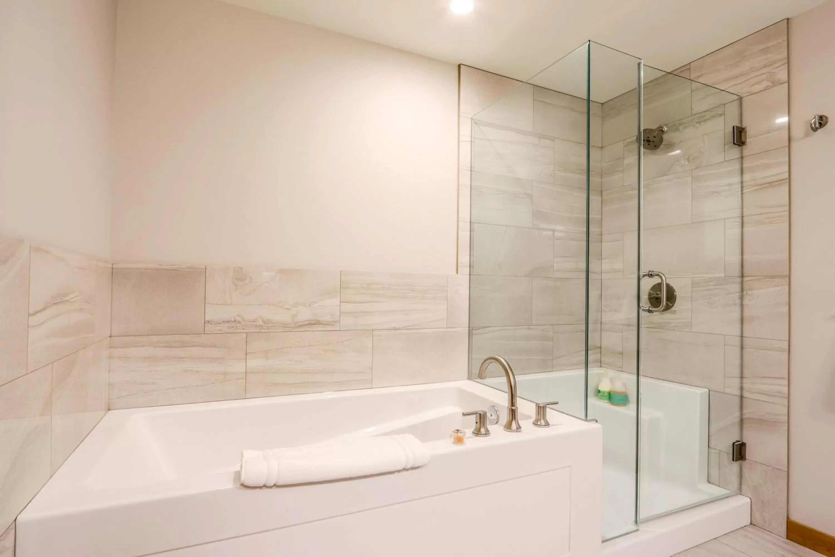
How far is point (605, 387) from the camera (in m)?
1.79
